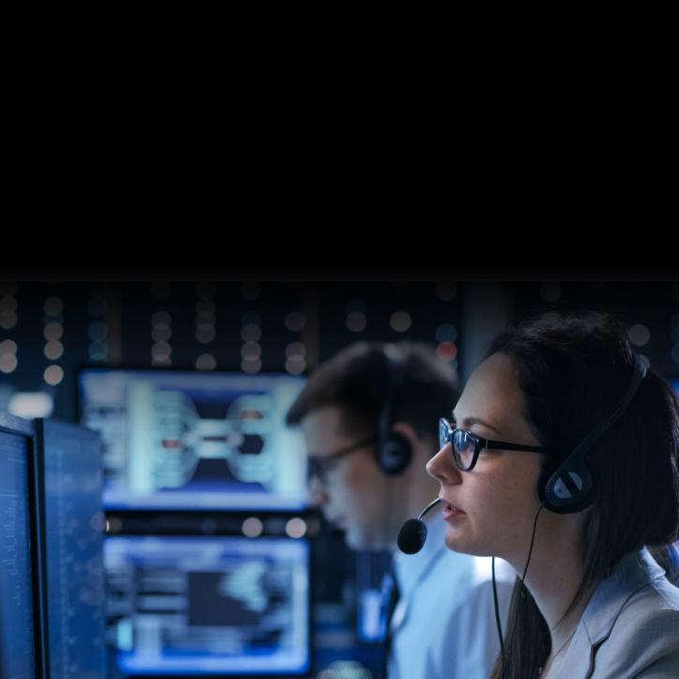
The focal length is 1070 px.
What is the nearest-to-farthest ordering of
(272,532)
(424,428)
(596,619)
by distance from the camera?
1. (596,619)
2. (424,428)
3. (272,532)

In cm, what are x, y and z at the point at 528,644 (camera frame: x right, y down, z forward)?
(22, 35, 123)

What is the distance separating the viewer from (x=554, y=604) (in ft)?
3.86

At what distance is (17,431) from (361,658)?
1.54 metres

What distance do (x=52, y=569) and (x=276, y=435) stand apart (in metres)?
1.03

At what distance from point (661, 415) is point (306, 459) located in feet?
4.09

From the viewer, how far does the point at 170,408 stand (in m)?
2.28

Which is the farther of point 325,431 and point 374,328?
point 374,328

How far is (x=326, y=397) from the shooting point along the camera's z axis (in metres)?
2.05

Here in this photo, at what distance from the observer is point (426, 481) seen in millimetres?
1988

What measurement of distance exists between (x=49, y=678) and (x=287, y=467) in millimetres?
1093

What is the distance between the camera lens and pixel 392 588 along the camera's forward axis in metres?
1.98

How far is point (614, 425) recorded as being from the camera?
114 cm

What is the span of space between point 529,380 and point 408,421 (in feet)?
2.68

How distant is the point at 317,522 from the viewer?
2363 millimetres

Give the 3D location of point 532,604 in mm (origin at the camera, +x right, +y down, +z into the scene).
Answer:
(225, 310, 1243)

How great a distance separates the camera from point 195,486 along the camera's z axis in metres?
2.28

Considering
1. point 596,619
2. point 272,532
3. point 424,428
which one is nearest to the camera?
point 596,619

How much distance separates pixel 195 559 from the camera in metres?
2.22

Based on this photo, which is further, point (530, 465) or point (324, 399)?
point (324, 399)

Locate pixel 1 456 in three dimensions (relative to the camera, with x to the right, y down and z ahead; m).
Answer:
(-0.35, 0.12, 1.10)

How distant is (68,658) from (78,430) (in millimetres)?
302

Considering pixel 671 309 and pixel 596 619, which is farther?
pixel 671 309
